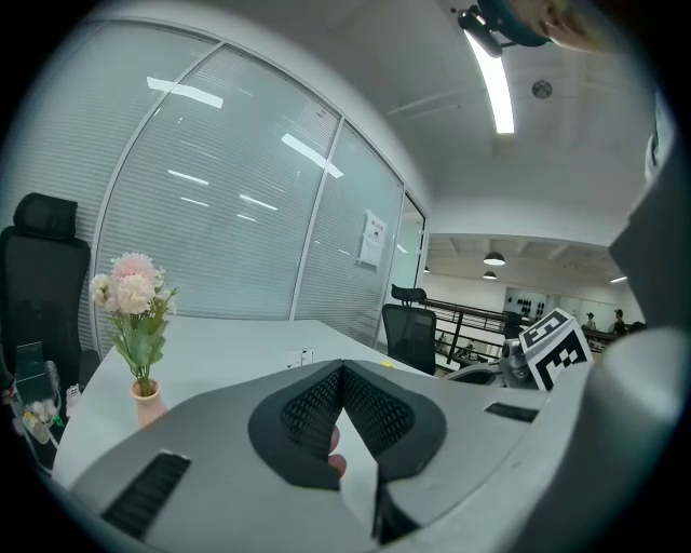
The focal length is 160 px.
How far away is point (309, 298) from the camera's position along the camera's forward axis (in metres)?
1.109

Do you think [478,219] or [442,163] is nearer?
[478,219]

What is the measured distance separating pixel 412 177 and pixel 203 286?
257.5 cm

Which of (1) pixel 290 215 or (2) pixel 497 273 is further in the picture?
(2) pixel 497 273

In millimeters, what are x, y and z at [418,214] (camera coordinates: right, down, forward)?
(1152, -999, 2406)

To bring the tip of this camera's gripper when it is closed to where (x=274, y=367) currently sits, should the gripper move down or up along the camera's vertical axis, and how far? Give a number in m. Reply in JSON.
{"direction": "down", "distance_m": 0.243}

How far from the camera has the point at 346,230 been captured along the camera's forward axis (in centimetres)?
126.9

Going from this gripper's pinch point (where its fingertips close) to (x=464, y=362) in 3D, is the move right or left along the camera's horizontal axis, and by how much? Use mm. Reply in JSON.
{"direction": "right", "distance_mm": 834}

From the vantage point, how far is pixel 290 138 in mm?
819

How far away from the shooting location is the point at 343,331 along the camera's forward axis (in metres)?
1.414

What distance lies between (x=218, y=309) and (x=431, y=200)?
3.293 meters

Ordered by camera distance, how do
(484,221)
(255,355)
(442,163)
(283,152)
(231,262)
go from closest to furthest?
1. (255,355)
2. (231,262)
3. (283,152)
4. (484,221)
5. (442,163)

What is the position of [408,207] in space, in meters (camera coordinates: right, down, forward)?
(0.870, -0.964, 2.111)

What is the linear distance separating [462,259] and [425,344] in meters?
4.163

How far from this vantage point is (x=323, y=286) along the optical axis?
1184 mm

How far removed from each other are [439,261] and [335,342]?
192.77 inches

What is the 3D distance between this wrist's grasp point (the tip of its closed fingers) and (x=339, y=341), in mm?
764

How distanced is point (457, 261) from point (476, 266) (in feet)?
1.888

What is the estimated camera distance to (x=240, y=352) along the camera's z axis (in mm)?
481

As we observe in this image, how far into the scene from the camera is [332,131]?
101.6cm

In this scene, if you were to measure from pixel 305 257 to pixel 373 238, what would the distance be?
0.762 m

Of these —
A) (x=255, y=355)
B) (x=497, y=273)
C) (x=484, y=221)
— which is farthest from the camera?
(x=497, y=273)

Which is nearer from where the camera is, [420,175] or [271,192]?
[271,192]

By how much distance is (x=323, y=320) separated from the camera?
1229 mm

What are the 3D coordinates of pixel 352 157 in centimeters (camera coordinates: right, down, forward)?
(4.9, -101.5, 120.4)

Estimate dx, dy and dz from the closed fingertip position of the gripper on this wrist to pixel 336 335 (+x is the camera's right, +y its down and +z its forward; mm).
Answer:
(-69, 290, 800)

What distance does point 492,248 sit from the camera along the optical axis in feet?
11.232
